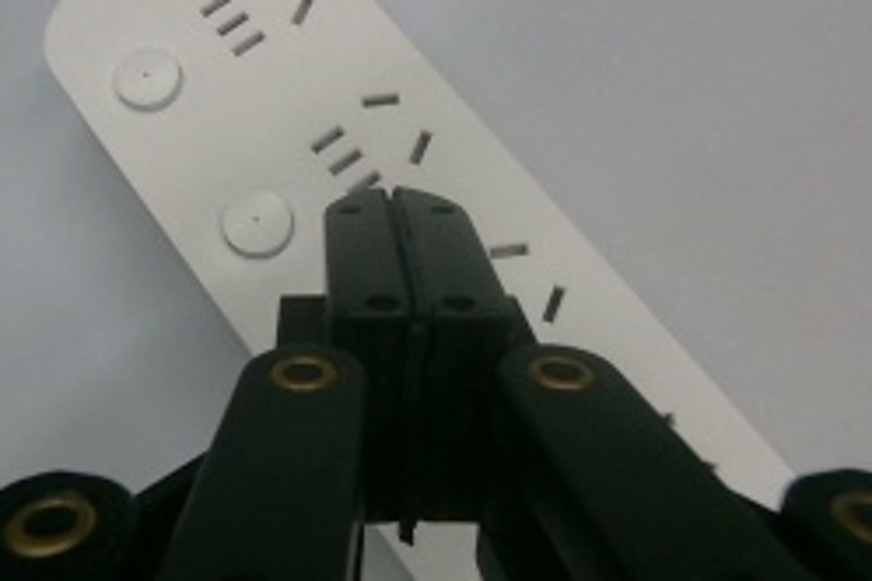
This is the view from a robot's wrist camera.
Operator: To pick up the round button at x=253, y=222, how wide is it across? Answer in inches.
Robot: 0.5
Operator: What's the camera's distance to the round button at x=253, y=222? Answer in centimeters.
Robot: 15.4
